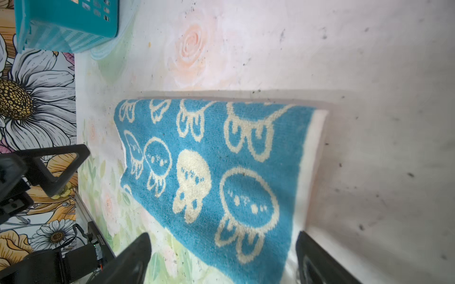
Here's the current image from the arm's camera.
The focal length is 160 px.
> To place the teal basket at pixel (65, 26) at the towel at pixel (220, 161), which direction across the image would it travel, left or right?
right
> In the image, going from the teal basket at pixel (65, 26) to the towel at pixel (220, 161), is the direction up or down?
down
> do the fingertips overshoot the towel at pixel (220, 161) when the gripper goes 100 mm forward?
yes
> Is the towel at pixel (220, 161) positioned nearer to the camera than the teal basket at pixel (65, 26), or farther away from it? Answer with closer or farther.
closer
